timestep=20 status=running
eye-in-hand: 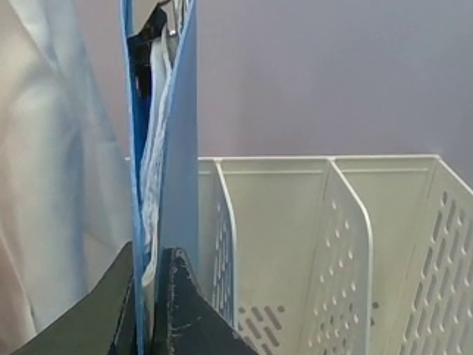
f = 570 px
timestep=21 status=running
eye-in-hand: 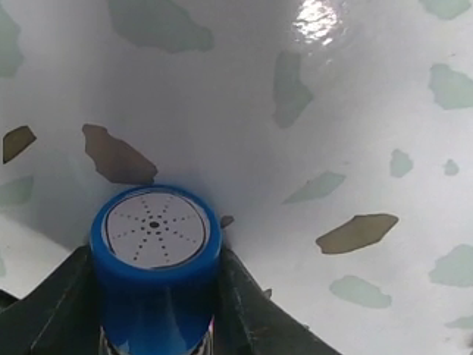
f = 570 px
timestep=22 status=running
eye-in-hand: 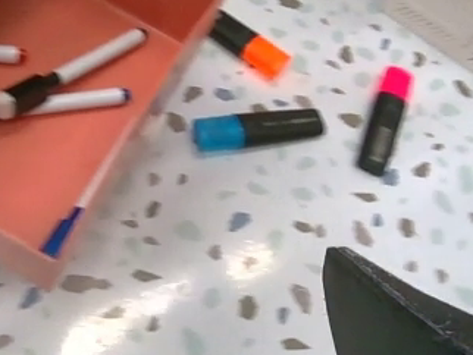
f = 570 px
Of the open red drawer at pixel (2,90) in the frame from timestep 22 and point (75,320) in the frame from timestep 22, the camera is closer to the open red drawer at pixel (2,90) in the frame from timestep 22.
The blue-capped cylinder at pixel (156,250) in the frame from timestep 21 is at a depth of 0.119 m.
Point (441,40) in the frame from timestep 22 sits 0.540 m from the camera.
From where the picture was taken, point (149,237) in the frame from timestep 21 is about 0.121 m away.
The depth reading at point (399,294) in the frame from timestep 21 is 0.164 m.
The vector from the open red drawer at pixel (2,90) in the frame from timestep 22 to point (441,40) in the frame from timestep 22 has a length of 0.408 m.
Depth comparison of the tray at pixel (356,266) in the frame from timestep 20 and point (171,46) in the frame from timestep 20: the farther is the tray at pixel (356,266) in the frame from timestep 20.
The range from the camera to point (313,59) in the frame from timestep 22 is 0.497 m.
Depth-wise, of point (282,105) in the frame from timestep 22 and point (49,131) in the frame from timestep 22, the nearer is point (49,131) in the frame from timestep 22.
